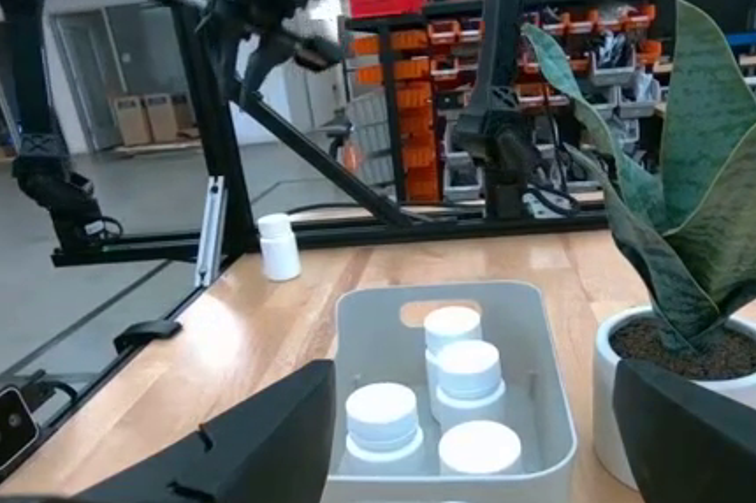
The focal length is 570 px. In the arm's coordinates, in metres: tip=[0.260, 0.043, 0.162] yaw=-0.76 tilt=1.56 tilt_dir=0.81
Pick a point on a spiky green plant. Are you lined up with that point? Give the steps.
Spiky green plant: pixel (697, 345)
Where the gripper would land, going straight down: below the image
Offset right in the image ≈ 0.129 m
Offset up in the image ≈ 0.174 m
Image right, in the arm's axes = (cos(yaw), sin(yaw)) = (cos(-0.76), sin(-0.76)) = (0.725, -0.689)
Image up, in the arm's axes = (-sin(yaw), cos(yaw)) = (0.689, 0.725)
Move = offset right × image right + offset up × image up = 0.129 × (0.725, -0.689) + 0.174 × (0.689, 0.725) = (0.213, 0.037) m
Goal = tip + move = (0.260, 0.043) + (0.213, 0.037) = (0.473, 0.080) m
Length of the move = √(0.213² + 0.037²) = 0.216 m
Lined up (within 0.02 m)? 0.216 ≥ 0.02, so no
